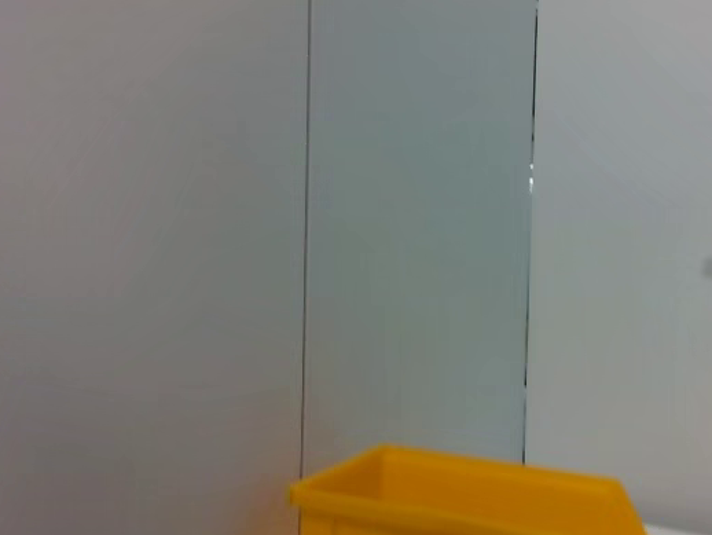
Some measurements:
What's the depth of the surface at column 369, row 51 in this frame (millimetres)? Format: JSON
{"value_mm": 684}
Guess how far the surface at column 637, row 102 is from the lens. (in millimetres) Format: JSON
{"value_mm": 908}
Can you tell how far the surface at column 307, row 330 is from the camera (millimetres)? Format: JSON
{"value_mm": 629}
Find the real distance, not the image one, between the surface at column 637, row 102 and the surface at column 454, row 488. (in millimetres) Format: JSON
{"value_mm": 502}
Checking: how far is the surface at column 201, row 323 from my camera right now (millimetres)? Format: JSON
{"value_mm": 537}
How much is the distance from the surface at column 369, row 51 to the surface at column 201, row 323 (millimetres)? Format: JSON
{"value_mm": 280}
What's the distance from my viewpoint to the surface at column 454, row 488 (millimetres)? Format: JSON
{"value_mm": 622}
